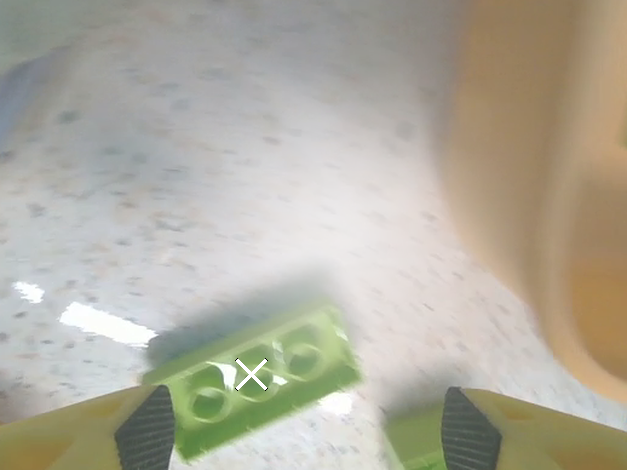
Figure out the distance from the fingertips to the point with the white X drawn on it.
61 mm.
